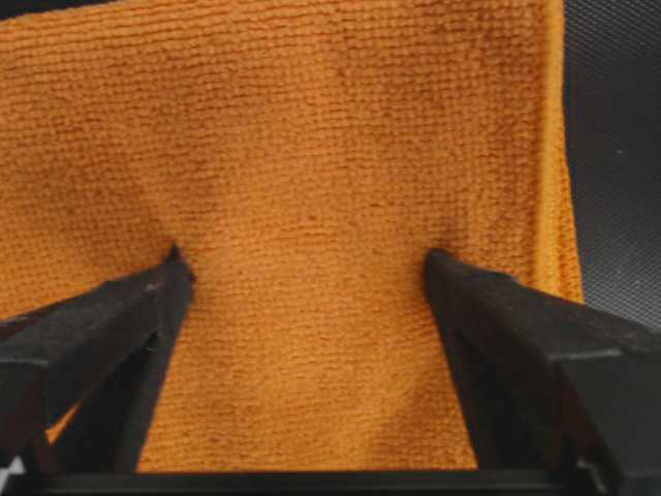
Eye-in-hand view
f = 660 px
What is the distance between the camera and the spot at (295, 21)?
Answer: About 15.7 cm from the camera.
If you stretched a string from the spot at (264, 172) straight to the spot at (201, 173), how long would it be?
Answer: About 1.5 cm, straight-line.
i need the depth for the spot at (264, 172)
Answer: Roughly 16.4 cm.
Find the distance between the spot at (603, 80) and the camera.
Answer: 15.6 cm or so.
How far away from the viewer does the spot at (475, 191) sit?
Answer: That's 16.4 cm.
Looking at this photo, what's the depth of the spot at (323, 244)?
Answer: It's roughly 16.7 cm from the lens.
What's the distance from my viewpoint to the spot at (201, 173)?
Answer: I'd say 16.2 cm.
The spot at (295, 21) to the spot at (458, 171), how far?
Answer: Roughly 5.4 cm.
